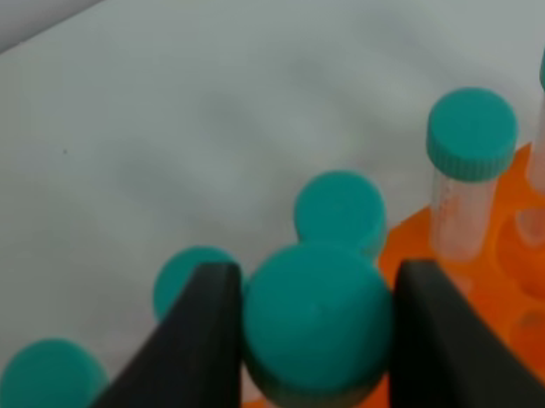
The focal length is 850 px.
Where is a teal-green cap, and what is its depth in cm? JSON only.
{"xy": [318, 324], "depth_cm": 10.8}
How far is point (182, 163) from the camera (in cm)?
33.9
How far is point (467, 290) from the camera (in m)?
0.255
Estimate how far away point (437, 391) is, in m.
0.094
